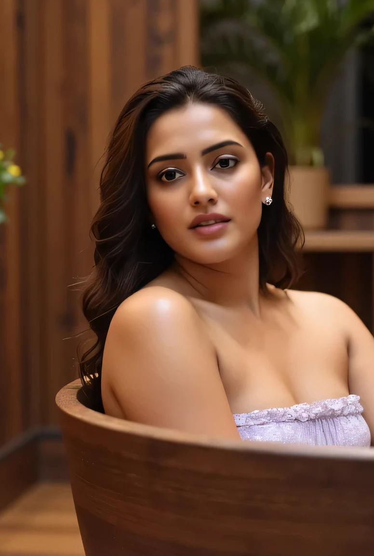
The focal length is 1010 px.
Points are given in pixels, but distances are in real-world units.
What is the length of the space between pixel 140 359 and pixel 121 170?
1.14 feet

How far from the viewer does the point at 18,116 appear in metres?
3.41

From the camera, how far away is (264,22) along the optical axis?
3.46m

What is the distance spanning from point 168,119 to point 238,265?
266 millimetres

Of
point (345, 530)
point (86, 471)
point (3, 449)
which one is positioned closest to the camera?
point (345, 530)

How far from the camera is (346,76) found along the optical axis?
11.6ft

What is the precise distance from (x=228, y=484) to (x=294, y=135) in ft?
7.79

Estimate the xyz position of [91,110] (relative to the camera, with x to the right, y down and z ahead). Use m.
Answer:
(-0.33, -0.57, 3.52)

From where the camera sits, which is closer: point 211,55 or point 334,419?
point 334,419

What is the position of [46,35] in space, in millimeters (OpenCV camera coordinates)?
(-481, -832, 3552)

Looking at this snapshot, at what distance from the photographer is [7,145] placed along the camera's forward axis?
10.8 ft

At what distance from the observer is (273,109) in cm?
356

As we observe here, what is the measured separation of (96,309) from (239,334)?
0.24 metres

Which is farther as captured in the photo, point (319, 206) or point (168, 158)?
point (319, 206)

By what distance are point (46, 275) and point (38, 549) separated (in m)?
1.15

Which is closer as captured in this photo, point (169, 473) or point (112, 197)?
point (169, 473)

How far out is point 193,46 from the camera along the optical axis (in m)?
3.46

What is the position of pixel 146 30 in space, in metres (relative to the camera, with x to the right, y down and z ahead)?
(-0.14, -0.84, 3.49)

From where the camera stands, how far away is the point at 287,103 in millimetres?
3468

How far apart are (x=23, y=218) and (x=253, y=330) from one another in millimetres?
1921

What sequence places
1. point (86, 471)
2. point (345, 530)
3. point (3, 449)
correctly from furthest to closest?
point (3, 449) → point (86, 471) → point (345, 530)

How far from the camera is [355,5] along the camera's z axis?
335 centimetres

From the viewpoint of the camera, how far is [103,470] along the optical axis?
1.36m
